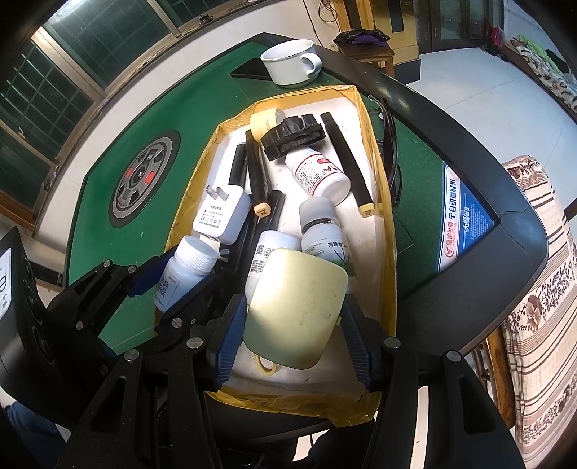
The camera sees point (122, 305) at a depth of 9.5 inches.
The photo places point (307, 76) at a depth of 10.1 inches.
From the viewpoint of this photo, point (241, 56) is 17.2 inches away.
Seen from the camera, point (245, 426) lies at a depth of 5.6 inches.
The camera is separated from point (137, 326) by 8.7 inches.
